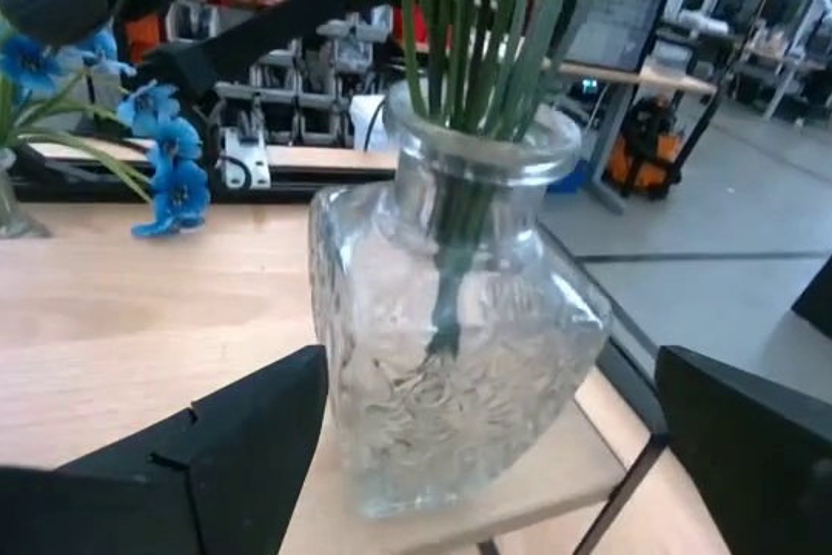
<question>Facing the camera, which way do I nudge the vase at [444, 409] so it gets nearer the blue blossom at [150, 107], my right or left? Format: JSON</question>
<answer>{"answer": "right"}</answer>
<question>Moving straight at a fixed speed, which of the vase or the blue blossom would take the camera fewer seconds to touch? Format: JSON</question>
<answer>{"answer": "the vase"}</answer>
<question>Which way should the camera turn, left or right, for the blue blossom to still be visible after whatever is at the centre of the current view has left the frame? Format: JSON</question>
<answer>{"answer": "left"}</answer>
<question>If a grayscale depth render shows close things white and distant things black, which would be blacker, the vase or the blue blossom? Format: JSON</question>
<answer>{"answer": "the blue blossom"}</answer>
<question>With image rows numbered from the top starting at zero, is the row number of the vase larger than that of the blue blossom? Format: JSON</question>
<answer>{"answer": "yes"}</answer>
